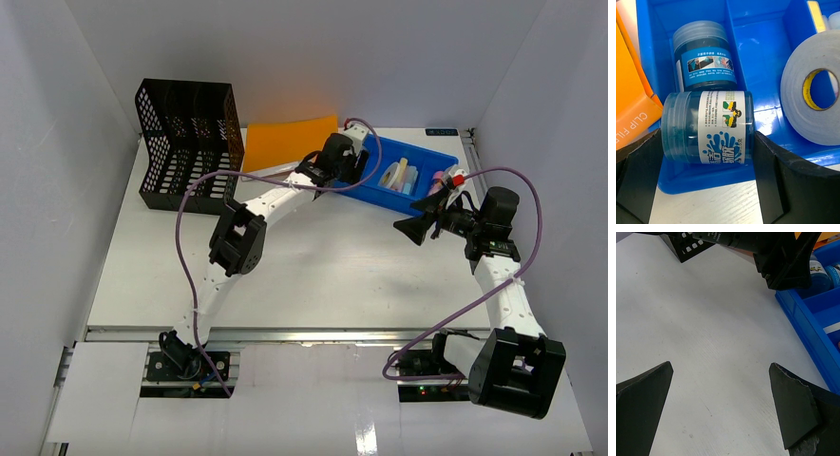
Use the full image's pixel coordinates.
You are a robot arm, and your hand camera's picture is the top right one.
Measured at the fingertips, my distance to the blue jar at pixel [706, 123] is 2.3 cm.
